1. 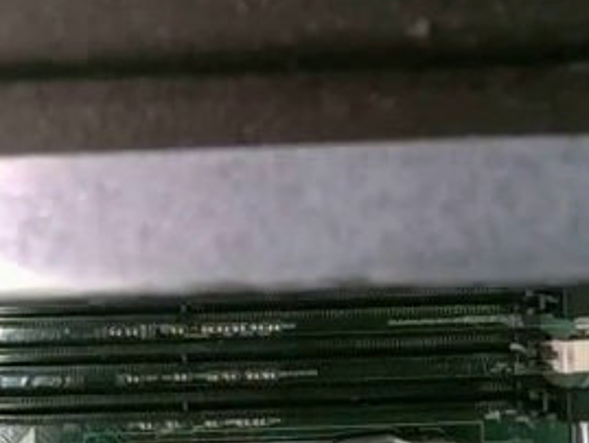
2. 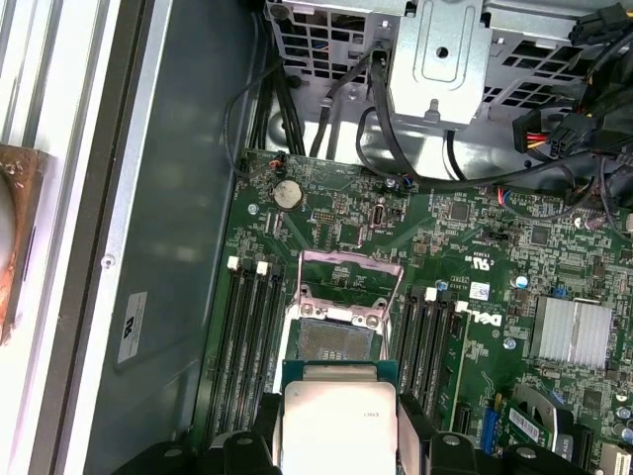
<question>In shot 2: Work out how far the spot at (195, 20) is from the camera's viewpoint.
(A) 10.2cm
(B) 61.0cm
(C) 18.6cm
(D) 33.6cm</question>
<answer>C</answer>
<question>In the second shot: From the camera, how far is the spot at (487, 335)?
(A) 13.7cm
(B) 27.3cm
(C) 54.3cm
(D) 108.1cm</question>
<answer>B</answer>
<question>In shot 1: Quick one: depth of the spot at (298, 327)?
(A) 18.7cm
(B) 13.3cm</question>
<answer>A</answer>
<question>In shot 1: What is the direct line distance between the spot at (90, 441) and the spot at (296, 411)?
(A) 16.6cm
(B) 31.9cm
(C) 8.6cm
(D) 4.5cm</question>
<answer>D</answer>
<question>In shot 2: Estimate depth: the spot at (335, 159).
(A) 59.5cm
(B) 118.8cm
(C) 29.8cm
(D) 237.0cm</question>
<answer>C</answer>
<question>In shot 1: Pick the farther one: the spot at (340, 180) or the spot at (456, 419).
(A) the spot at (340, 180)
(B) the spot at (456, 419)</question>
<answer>B</answer>
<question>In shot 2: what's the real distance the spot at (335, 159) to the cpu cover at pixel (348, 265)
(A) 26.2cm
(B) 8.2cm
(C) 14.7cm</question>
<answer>B</answer>
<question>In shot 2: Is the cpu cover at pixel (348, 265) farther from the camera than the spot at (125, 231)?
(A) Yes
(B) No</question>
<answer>A</answer>
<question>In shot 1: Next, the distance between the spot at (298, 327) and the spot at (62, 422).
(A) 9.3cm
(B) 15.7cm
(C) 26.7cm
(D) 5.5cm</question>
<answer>D</answer>
